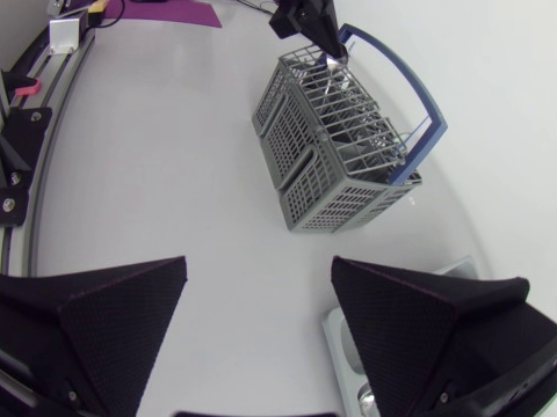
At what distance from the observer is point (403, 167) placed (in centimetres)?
25.4

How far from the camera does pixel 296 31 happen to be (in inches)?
7.16

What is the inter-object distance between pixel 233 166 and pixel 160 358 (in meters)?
0.25

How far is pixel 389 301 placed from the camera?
68 mm

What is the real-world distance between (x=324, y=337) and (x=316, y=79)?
323 mm

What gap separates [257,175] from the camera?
0.35 m

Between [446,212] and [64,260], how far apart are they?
730 mm

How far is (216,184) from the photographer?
31.7 cm

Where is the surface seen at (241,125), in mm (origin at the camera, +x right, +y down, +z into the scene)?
(-57, -130, 397)

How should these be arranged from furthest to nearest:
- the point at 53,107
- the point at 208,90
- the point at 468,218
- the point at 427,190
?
the point at 468,218
the point at 427,190
the point at 208,90
the point at 53,107

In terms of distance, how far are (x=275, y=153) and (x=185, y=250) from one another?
18.2cm

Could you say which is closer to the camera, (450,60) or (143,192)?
(143,192)

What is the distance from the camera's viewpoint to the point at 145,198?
26.5 centimetres

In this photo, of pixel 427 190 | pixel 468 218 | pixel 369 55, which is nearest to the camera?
pixel 427 190

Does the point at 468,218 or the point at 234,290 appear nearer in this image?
the point at 234,290

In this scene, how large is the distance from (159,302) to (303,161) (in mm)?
250

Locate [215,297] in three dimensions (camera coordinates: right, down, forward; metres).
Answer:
(-0.061, 0.089, 0.246)

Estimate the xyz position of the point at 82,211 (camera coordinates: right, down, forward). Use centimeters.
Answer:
(-20.4, 0.6, 22.2)

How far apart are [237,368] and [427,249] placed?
403 mm

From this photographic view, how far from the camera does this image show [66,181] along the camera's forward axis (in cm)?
22.6

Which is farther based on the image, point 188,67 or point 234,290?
point 188,67

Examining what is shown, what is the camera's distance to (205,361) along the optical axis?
0.681ft

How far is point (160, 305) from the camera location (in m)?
0.08
